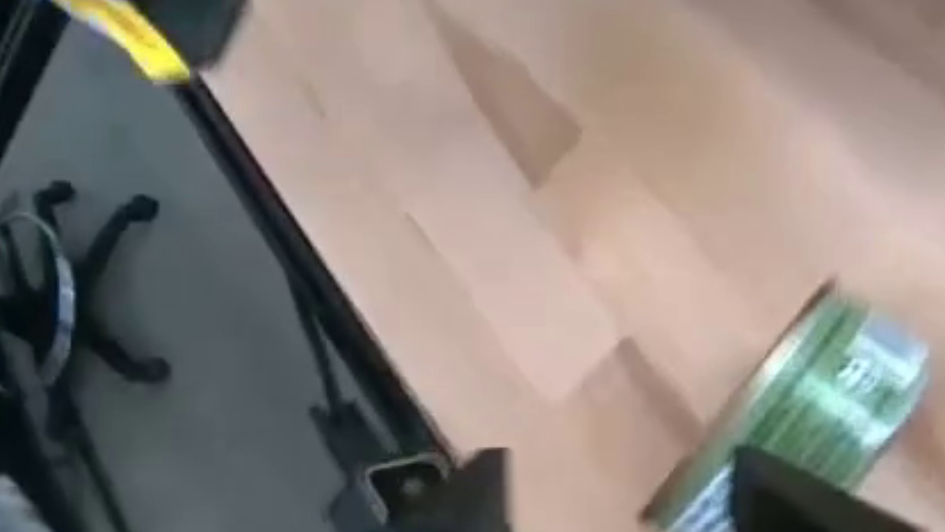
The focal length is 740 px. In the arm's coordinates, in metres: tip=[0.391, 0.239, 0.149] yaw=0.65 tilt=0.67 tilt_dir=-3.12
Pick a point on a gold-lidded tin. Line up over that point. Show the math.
Gold-lidded tin: at (802, 416)
Going straight down, the gripper lands at: (780, 437)
Offset right in the image ≈ 0.004 m
Offset up in the image ≈ 0.006 m
Image right, in the arm's axes = (cos(yaw), sin(yaw)) = (cos(0.65), sin(0.65)) = (0.796, 0.605)
Image up, in the arm's axes = (-sin(yaw), cos(yaw)) = (-0.605, 0.796)
Move = offset right · image right + offset up · image up = 0.004 · (0.796, 0.605) + 0.006 · (-0.605, 0.796) = (0.000, 0.007) m
New position = tip + move = (0.391, 0.239) + (0.000, 0.007) = (0.391, 0.246) m
Length of the move = √(0.000² + 0.007²) = 0.007 m
Lined up before moving (within 0.02 m)? 0.007 < 0.02, so yes
